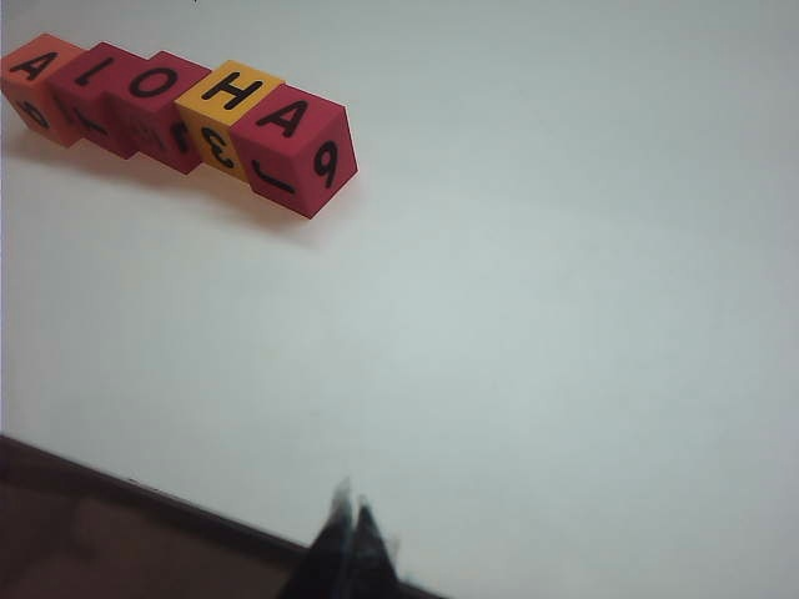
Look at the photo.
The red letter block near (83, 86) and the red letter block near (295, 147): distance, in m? It's about 0.165 m.
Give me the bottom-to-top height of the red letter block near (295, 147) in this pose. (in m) Its top is 0.051 m up.
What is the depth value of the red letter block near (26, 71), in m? Approximately 0.386 m.
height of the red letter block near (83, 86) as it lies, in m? I'd say 0.050 m.
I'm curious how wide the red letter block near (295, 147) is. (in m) 0.079 m wide.
